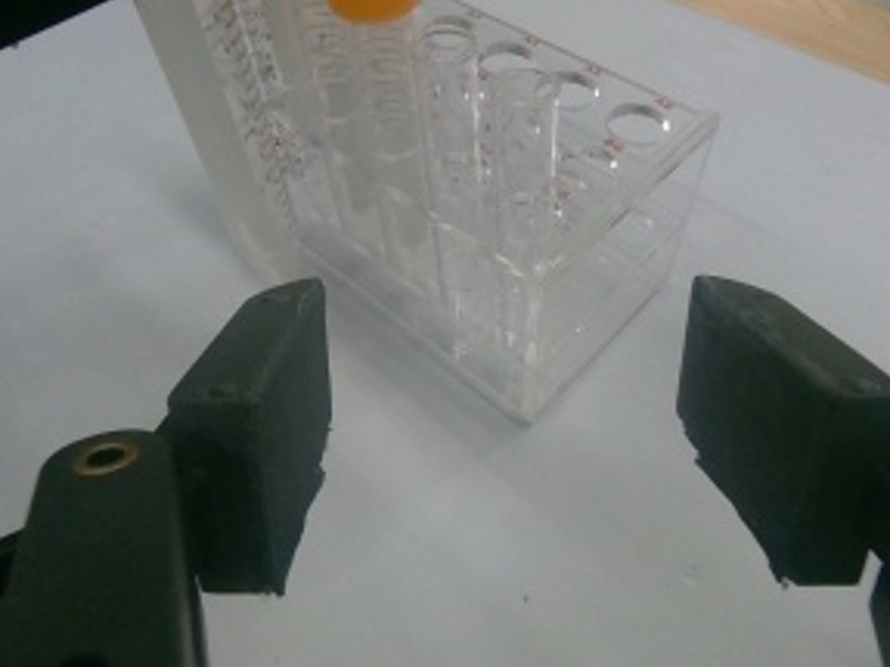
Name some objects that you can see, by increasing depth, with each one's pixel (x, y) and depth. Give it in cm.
- clear glass test tube: [522, 134]; 18.6 cm
- clear glass test tube: [445, 48]; 21.3 cm

